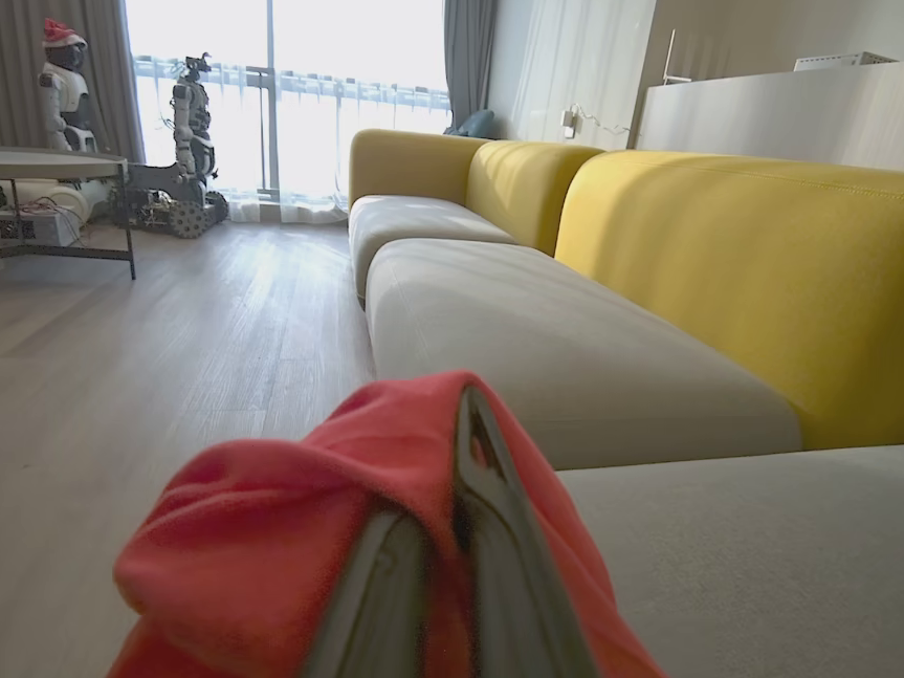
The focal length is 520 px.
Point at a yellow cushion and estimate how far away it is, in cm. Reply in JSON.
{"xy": [863, 278], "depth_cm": 68.7}
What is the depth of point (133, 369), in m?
1.37
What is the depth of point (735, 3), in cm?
174.1
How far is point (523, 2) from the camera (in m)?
3.05
